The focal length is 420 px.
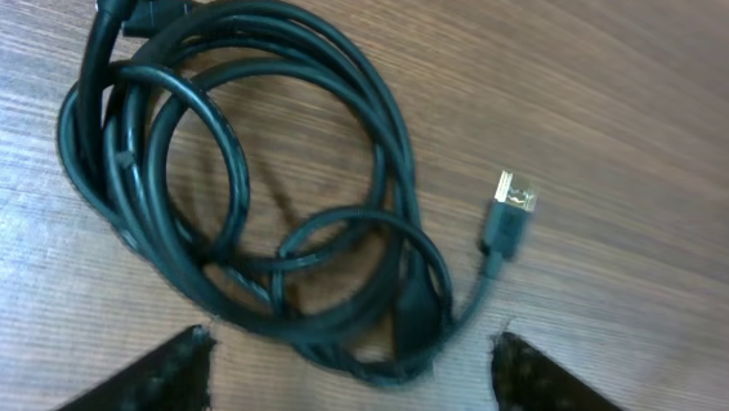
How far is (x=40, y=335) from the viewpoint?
0.130 m

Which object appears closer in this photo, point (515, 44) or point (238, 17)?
point (238, 17)

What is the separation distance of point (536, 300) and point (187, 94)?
0.583ft

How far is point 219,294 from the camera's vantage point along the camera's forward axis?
123mm

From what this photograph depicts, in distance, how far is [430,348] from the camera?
16.5cm

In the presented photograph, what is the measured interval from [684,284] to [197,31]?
0.935 feet

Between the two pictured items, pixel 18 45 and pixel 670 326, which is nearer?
pixel 18 45

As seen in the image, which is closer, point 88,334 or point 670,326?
point 88,334

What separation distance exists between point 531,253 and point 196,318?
0.510ft

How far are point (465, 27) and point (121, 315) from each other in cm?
20.4

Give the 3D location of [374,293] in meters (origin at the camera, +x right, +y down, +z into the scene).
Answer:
(0.003, 0.033, 0.156)

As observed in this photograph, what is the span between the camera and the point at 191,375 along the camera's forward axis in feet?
0.273

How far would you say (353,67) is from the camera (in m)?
0.168

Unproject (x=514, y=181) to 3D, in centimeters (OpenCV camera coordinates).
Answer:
(7.6, -1.2, 21.2)

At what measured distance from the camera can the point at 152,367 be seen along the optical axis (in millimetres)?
71

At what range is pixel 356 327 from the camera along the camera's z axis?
14.8 centimetres

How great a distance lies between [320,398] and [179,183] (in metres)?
0.097

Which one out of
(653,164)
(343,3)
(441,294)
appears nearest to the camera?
(441,294)

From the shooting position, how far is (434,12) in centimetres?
21.3

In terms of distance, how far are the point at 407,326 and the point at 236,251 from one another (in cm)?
7.3

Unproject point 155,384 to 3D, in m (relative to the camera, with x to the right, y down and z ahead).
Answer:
(-0.035, 0.030, 0.069)

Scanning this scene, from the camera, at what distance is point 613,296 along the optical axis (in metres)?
0.223

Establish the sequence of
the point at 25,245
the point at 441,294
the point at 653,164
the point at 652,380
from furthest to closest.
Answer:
the point at 653,164 > the point at 652,380 > the point at 441,294 > the point at 25,245
